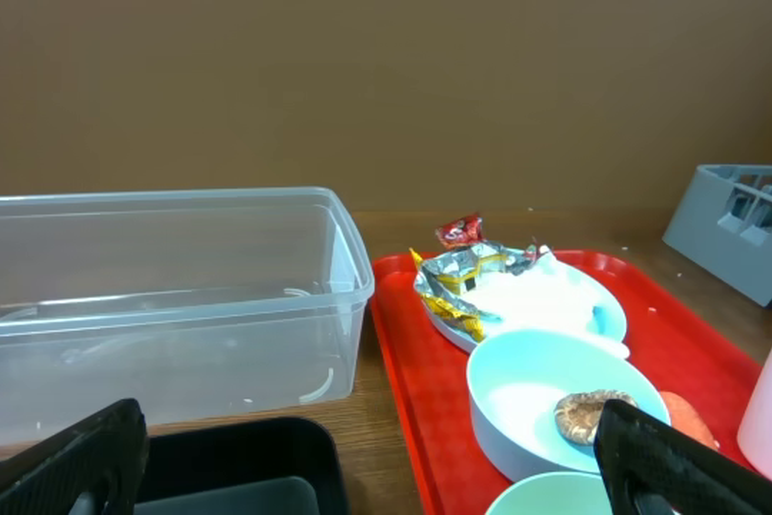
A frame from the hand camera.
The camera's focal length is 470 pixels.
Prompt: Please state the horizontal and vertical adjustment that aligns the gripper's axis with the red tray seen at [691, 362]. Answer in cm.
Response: right 26.8 cm; down 17.8 cm

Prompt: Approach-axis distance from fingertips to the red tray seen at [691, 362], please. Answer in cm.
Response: approximately 24.1 cm

